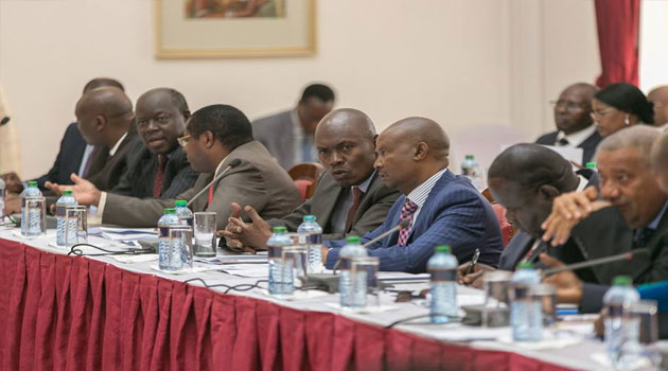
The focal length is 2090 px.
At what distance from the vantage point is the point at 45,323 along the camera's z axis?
771cm

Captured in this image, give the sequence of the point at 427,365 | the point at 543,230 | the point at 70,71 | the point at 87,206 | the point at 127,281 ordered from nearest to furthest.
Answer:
the point at 427,365
the point at 543,230
the point at 127,281
the point at 87,206
the point at 70,71

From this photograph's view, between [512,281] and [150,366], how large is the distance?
2294 millimetres

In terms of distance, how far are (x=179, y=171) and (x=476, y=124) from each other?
6269mm

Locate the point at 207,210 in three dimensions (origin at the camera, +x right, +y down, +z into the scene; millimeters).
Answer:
(-546, 107, 9029)

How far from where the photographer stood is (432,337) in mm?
4640

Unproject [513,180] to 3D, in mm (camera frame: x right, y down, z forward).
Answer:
(510, -14, 5949)

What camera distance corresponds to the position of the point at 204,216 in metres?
7.80

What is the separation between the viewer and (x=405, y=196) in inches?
293

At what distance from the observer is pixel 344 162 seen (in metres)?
8.15

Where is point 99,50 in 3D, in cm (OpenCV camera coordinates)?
(-174, -100, 1555)

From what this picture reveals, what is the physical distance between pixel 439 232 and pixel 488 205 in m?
0.26

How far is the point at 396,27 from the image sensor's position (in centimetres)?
1632

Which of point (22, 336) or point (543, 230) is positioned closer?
point (543, 230)

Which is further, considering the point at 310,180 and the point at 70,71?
the point at 70,71

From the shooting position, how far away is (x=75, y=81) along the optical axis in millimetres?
15539

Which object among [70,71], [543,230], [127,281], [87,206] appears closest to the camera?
[543,230]

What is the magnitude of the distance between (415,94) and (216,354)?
10614 millimetres

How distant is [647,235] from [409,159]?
80.3 inches

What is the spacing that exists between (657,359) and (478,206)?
292cm

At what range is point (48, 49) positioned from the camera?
1546 cm

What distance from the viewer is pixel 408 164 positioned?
727cm

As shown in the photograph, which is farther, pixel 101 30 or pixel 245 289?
pixel 101 30
